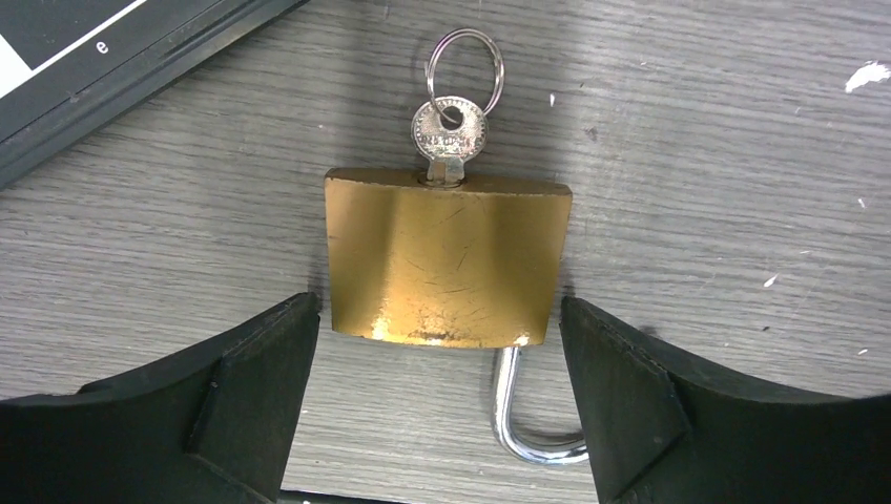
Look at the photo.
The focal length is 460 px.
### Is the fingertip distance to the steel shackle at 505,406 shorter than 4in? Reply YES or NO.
YES.

